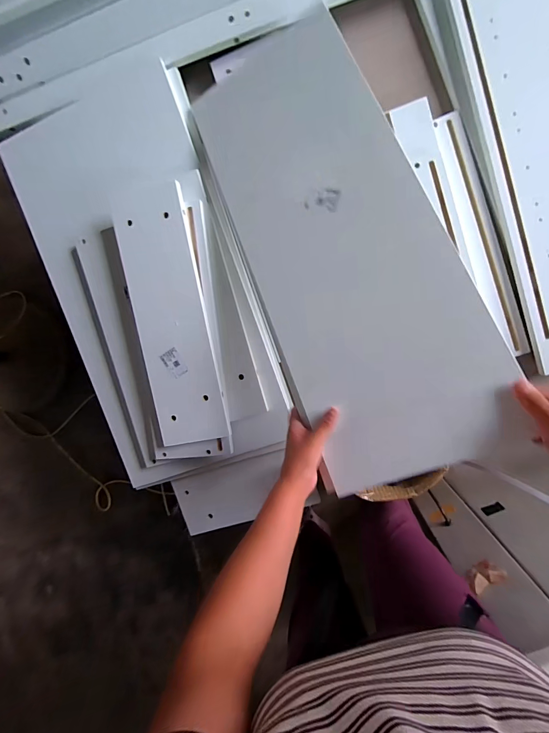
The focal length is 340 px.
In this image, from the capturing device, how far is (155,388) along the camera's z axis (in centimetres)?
66.0

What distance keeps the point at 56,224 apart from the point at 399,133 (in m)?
0.725

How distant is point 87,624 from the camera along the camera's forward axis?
143.4 centimetres

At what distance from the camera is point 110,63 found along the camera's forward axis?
2.219 feet

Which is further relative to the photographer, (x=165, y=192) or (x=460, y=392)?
(x=165, y=192)

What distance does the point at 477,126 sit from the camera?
0.645 m

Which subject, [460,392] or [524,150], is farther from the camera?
[524,150]

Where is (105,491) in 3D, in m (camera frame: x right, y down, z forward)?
(-0.648, 0.480, 1.289)

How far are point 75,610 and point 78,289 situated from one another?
1475 mm

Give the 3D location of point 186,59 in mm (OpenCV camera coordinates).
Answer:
(-173, -604, 661)

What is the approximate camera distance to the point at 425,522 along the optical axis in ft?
2.743

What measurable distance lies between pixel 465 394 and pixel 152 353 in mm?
538

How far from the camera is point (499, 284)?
67.6cm

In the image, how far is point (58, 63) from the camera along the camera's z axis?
669mm

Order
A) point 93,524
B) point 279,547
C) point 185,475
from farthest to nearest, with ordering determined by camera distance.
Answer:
point 93,524 > point 185,475 > point 279,547

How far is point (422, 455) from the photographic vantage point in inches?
18.86

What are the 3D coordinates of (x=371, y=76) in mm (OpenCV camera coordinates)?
(195, -581, 675)

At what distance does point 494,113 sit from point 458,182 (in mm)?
125

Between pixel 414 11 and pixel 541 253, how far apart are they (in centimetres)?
52.5

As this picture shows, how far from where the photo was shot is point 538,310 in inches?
26.04

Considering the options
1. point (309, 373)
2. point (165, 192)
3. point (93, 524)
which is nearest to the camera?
point (309, 373)

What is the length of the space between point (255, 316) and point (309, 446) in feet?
0.987
